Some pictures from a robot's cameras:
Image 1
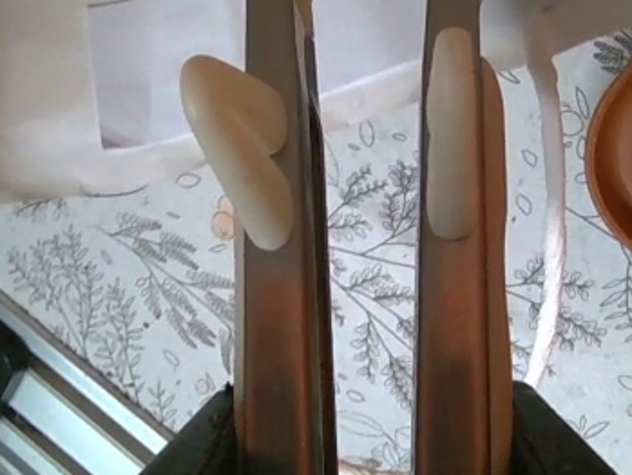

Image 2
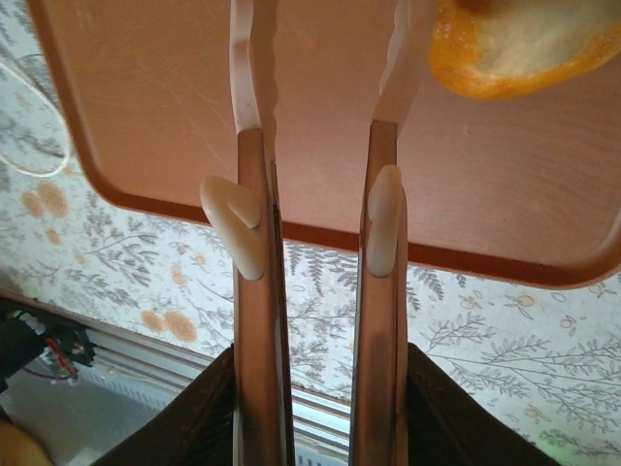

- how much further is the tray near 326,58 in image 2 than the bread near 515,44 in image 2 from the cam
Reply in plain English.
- Close to 72 mm.
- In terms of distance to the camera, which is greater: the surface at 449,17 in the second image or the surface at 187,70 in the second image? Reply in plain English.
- The surface at 187,70 in the second image is the more distant one.
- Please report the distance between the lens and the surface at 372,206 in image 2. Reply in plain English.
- Close to 80 mm.
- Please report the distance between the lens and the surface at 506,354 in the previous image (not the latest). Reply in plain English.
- It's about 80 mm away.
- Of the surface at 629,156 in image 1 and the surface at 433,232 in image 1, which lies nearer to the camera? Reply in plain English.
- The surface at 433,232 in image 1 is in front.
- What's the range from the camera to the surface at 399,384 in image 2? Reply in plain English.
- Estimated at 73 mm.
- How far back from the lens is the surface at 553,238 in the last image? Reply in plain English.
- It's 201 mm away.
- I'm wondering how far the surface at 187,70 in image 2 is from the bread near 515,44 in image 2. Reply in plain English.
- I get 190 mm.
